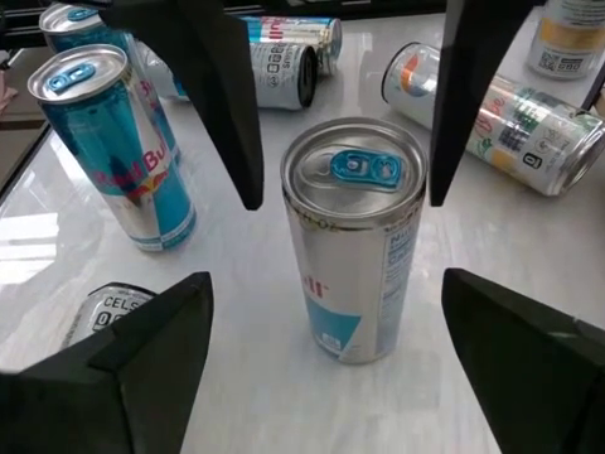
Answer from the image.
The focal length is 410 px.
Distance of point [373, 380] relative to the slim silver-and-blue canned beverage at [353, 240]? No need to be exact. About 12 cm.
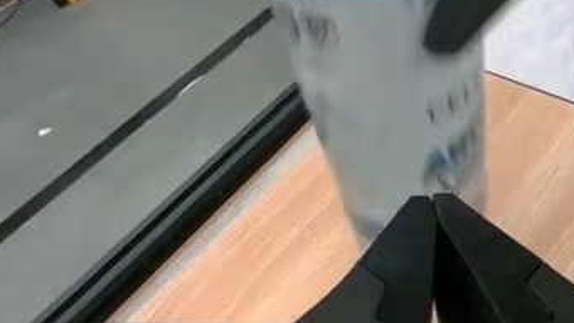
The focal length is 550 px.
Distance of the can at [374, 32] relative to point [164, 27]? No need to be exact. About 222 cm.
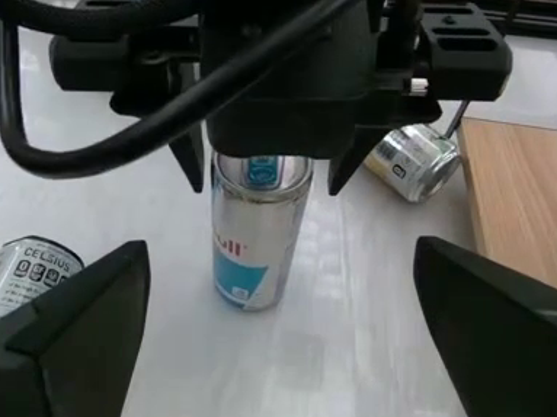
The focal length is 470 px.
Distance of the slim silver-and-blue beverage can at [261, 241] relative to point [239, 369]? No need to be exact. About 10 cm.
